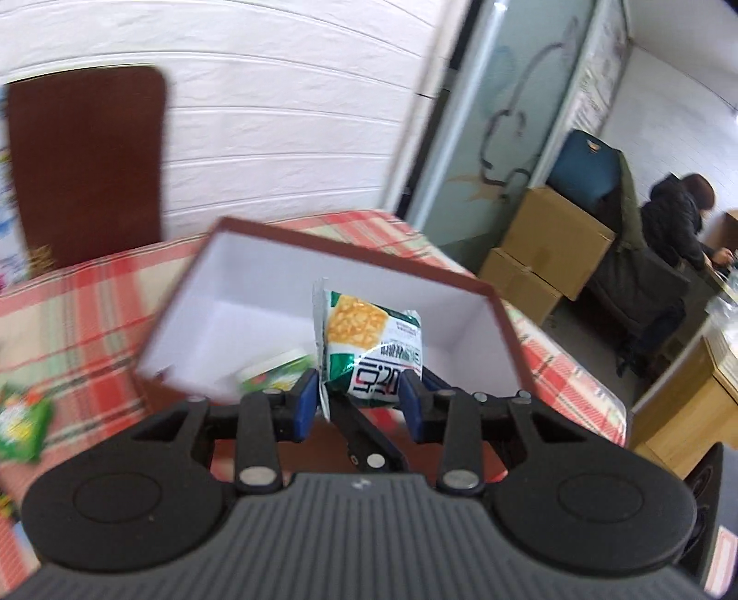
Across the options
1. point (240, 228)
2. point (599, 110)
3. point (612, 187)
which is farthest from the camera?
point (599, 110)

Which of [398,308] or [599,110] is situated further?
[599,110]

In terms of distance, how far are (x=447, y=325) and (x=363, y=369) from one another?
10.19 inches

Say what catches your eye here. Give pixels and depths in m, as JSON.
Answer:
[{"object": "green-and-white snack packet", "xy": [371, 344], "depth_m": 0.147}, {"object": "brown box", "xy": [323, 249], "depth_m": 0.323}, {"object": "green packet", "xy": [277, 374], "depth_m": 0.267}, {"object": "plaid-covered bench", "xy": [83, 314], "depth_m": 0.277}]

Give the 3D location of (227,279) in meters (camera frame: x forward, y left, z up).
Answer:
(0.342, 0.139, 0.018)

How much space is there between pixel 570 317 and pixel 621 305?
371 mm

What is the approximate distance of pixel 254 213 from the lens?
54.5cm

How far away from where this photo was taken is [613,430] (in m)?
0.351

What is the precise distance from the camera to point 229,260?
32.6 centimetres

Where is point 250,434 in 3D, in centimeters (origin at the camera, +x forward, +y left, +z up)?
(7.4, 2.6, -3.2)

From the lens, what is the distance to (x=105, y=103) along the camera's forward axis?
10.06 inches

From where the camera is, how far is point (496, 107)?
808 mm

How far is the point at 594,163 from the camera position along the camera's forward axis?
1.137 m

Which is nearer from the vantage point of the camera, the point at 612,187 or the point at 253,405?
the point at 253,405

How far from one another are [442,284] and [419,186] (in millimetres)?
533

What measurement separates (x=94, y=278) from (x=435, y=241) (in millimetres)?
925

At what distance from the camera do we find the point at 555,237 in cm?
112.4

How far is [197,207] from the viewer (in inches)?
18.11
